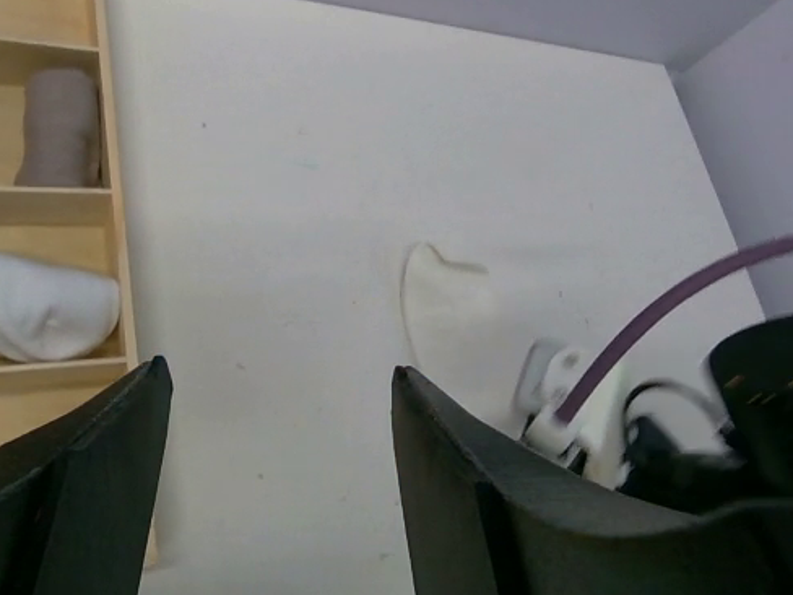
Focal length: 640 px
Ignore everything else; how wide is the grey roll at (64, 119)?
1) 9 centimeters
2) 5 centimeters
2
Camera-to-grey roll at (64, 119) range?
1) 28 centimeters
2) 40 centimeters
2
